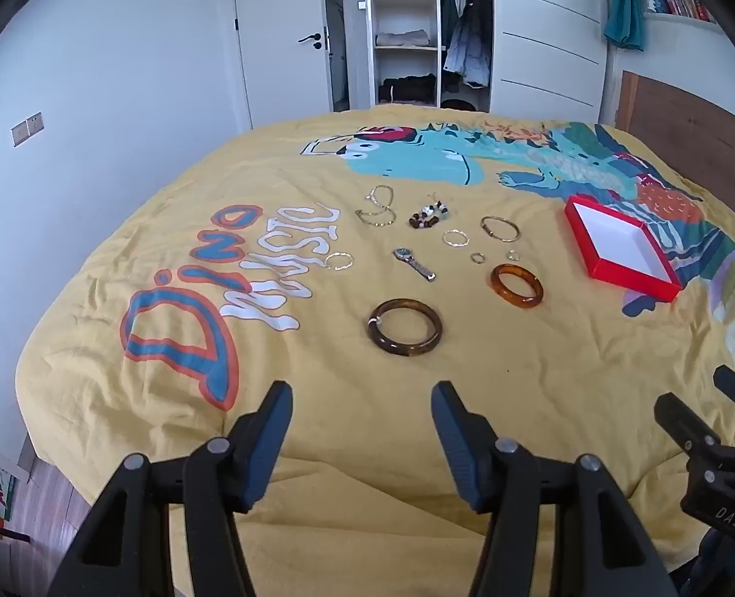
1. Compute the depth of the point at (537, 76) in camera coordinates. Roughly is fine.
1.14 metres
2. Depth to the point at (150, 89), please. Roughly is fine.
1.09 metres
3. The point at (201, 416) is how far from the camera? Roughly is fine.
0.23 metres
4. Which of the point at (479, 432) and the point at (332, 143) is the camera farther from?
the point at (332, 143)
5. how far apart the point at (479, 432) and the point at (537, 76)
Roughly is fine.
1.89 metres
